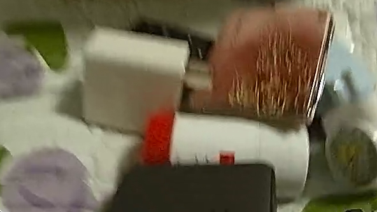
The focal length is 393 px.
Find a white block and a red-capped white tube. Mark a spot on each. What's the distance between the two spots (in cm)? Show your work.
White block: pixel (130, 79), depth ≈ 19.4 cm
Red-capped white tube: pixel (229, 152), depth ≈ 17.3 cm
Offset across the image ≈ 5.7 cm
Depth offset = 19.4 − 17.3 = 2.1 cm
Straight-line distance = √(offset across the image² + depth offset²) = √(5.7² + 2.1²) = 6.1 cm
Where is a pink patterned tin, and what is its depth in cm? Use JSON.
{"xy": [267, 66], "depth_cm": 19.2}
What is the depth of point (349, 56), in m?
0.202
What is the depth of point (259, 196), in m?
0.140
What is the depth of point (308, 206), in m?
0.172
